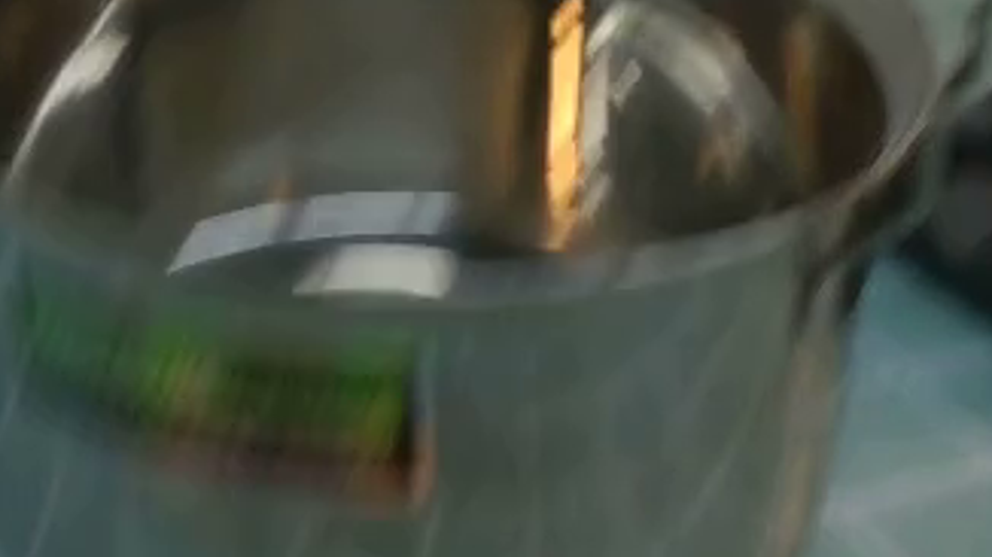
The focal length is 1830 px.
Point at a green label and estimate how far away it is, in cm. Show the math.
Location: (238, 409)
Endpoints: (38, 372), (424, 425)
Span in the image = sqrt((424 - 38)^2 + (425 - 372)^2) = 390 px
Physical span ≈ 7.9 cm
Distance from the camera = focal length * physical span / span in the image = 1830 * 7.9 / 390 = 37.1 cm
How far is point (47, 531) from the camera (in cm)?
38.8
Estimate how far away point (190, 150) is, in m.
0.527
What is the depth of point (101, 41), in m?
0.500
